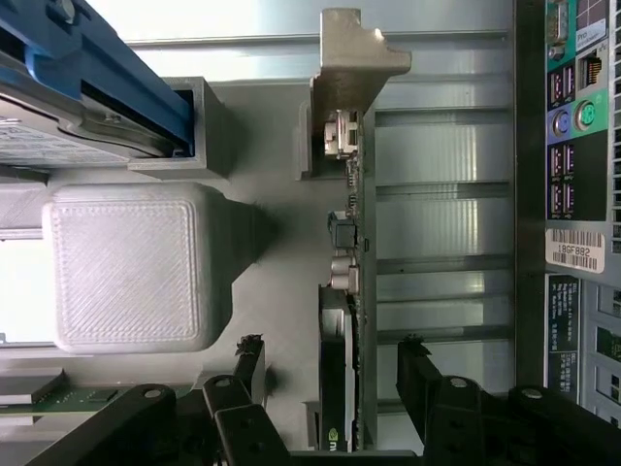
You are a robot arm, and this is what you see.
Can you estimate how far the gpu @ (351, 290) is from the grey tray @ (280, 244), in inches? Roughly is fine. 3 inches.
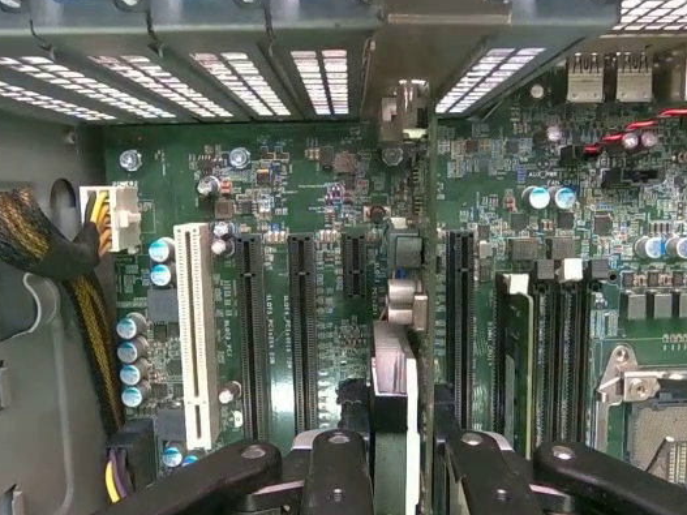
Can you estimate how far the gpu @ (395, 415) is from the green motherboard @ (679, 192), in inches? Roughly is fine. 6 inches.
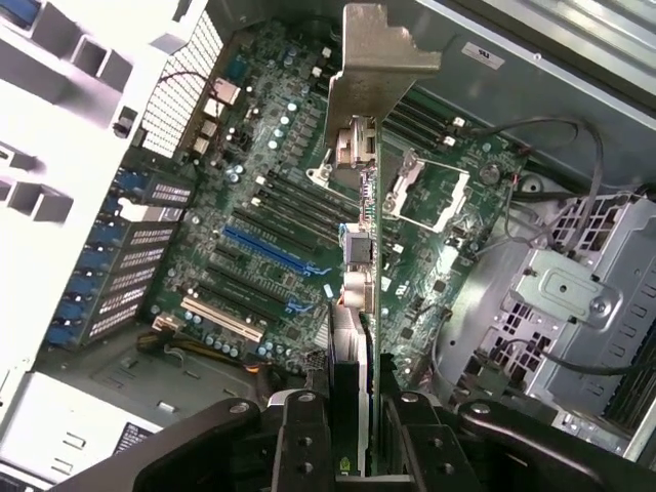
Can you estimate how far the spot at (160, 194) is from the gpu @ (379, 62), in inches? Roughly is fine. 10 inches.
